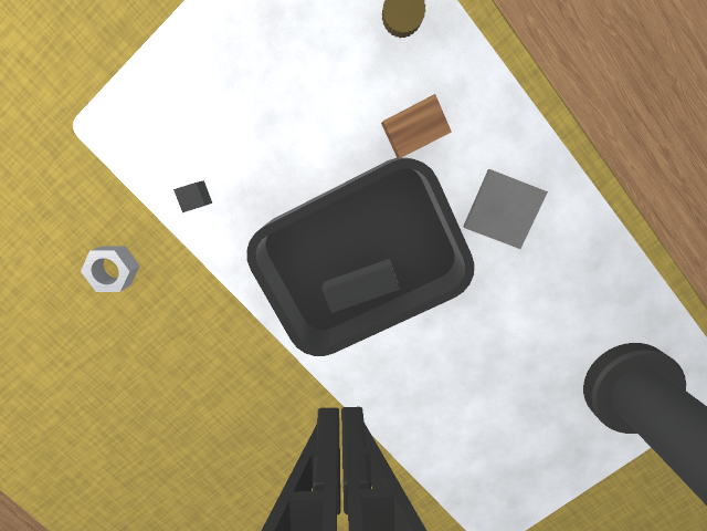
distance from the block seen at (360,285) to the tray seen at (357,243) (millimeters):
42
the cube seen at (192,196) depth value (millimeters):
391
straight-line distance the cube seen at (192,196) to pixel (14,382) (millimeters):
280
the cap seen at (402,17) z distance from camera (millimeters):
357
depth to the tile seen at (505,209) (millimeters):
405
viewer distance to the tray seen at (357,243) (millimeters):
418
